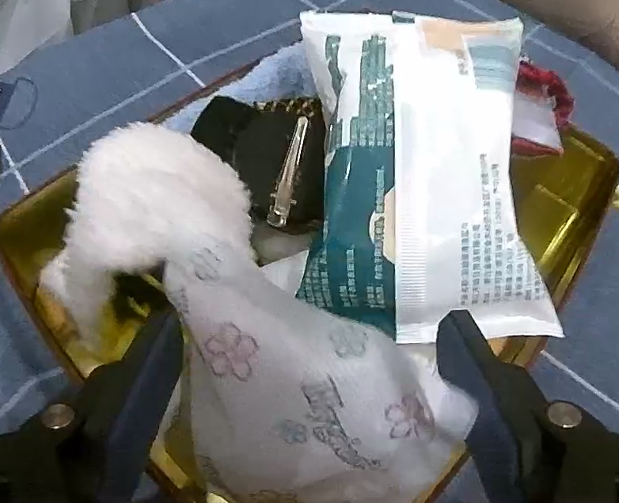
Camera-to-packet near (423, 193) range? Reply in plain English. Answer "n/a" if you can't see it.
Looks like 0.147 m.
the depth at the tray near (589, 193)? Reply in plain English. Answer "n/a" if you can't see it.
The camera is 0.218 m from the tray near (589, 193).
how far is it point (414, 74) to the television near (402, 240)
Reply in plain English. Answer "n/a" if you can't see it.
n/a
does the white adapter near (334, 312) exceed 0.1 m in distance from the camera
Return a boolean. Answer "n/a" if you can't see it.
n/a
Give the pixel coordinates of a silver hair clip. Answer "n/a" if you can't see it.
(292, 173)
